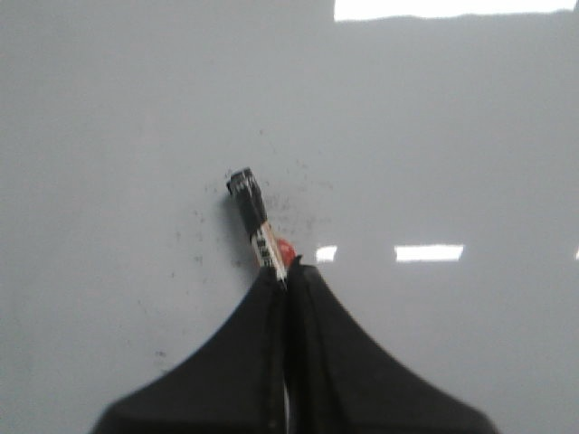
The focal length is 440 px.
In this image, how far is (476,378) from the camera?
31.9 centimetres

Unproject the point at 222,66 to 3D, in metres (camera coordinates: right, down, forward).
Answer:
(-0.055, -0.105, 0.359)

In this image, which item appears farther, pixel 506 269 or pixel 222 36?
pixel 222 36

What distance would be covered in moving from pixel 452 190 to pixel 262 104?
0.535ft

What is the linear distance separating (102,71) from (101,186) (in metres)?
0.09

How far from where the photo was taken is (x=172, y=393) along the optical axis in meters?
0.06

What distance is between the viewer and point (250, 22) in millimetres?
366

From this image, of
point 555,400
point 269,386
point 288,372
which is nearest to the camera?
point 269,386

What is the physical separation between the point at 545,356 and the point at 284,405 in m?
0.32

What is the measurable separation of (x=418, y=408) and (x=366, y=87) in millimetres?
324

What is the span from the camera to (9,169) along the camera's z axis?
0.34m

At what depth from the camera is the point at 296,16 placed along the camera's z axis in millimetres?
367

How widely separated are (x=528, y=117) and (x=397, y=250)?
0.496 feet

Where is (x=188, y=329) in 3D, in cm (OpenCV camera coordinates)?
(-7.3, 9.6, 32.1)

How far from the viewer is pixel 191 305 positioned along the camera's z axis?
32.4 centimetres

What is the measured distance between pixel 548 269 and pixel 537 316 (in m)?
0.04

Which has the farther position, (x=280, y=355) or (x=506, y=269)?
(x=506, y=269)

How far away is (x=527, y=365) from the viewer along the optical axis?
0.32m

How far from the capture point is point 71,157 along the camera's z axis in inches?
13.48

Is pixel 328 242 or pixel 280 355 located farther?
pixel 328 242

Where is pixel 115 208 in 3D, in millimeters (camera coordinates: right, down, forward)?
(-132, 9, 336)

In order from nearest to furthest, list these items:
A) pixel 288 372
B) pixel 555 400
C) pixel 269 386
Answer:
pixel 269 386
pixel 288 372
pixel 555 400

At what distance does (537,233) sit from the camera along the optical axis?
33.8 centimetres
